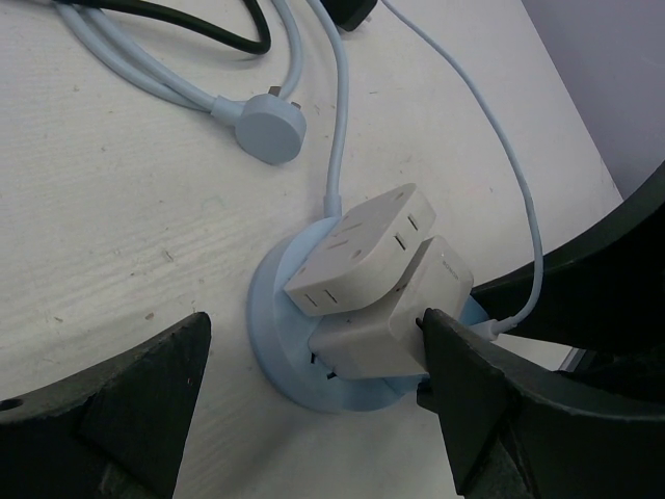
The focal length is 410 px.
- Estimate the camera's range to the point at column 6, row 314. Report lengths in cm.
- 14.8cm
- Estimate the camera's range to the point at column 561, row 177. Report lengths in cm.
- 46.5cm
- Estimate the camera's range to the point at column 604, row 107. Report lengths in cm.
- 58.4cm
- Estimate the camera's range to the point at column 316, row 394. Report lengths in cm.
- 18.3cm
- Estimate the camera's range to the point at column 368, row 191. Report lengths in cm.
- 27.5cm
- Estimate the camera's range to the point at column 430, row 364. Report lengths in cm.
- 14.2cm
